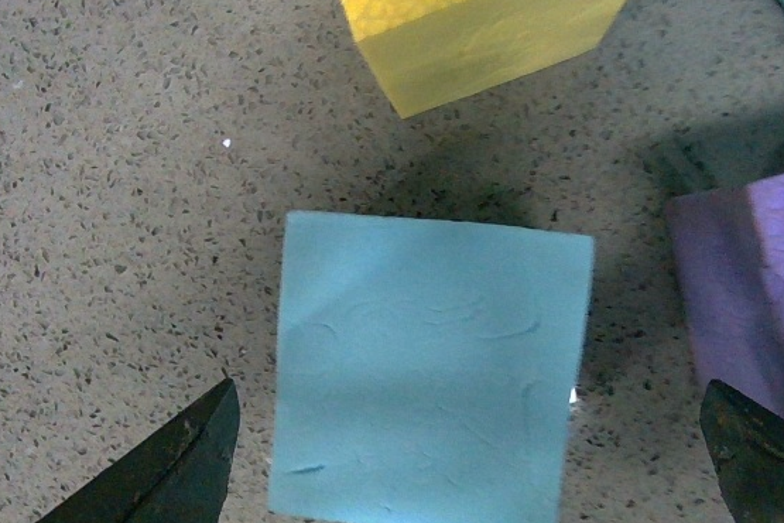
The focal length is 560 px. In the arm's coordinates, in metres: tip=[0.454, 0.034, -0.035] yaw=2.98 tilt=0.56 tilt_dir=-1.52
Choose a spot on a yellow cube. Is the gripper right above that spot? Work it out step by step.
Yellow cube: at (461, 6)
Spot straight below the gripper: (457, 393)
Gap right in the image ~ 0.000 m
Gap up in the image ~ 0.066 m
Image right, in the arm's axes = (cos(yaw), sin(yaw)) = (cos(2.98), sin(2.98)) = (-0.987, 0.161)
Image up, in the arm's axes = (-sin(yaw), cos(yaw)) = (-0.161, -0.987)
Move = gap right * image right + gap up * image up = 0.000 * (-0.987, 0.161) + 0.066 * (-0.161, -0.987) = (-0.011, -0.065) m
New position = tip + move = (0.454, 0.034) + (-0.011, -0.065) = (0.443, -0.031) m
Length of the move = sqrt((-0.011)**2 + (-0.065)**2) = 0.066 m
Lined up (within 0.02 m)? 0.066 >= 0.02, so no
